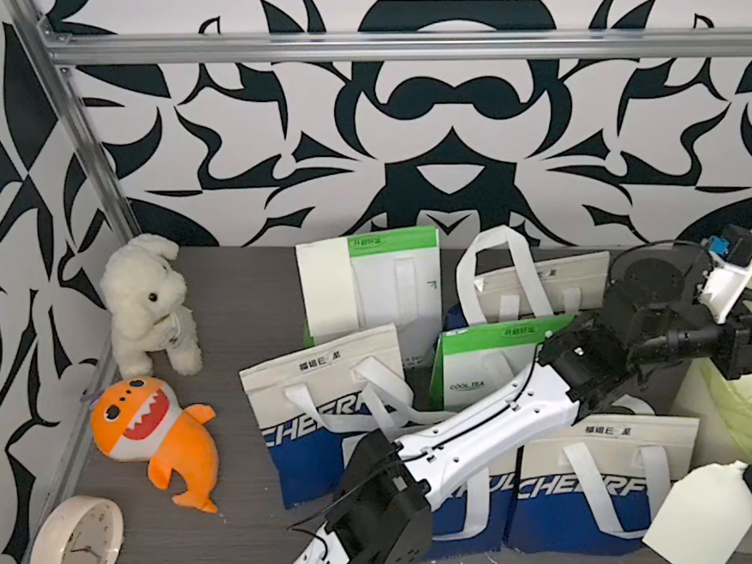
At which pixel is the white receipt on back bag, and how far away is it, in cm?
(325, 267), 90.1 cm
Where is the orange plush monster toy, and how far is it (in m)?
(134, 419), 0.904 m
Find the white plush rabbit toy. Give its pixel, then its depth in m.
(142, 291), 0.925 m
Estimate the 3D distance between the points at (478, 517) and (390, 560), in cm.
17.9
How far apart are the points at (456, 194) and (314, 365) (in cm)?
54.5
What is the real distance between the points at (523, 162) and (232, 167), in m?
0.516
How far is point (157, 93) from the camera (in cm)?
102.7
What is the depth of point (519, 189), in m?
1.192
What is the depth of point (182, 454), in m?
0.913
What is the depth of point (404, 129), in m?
1.098
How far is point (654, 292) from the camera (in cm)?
60.9
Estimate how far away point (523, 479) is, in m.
0.752
